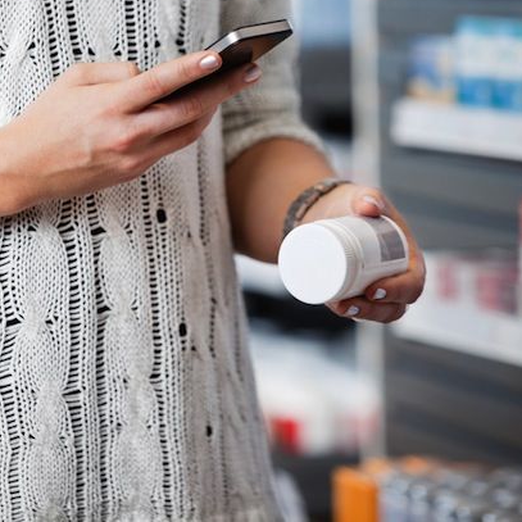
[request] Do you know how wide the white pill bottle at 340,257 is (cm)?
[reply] The span of the white pill bottle at 340,257 from edge to edge is 6 cm.
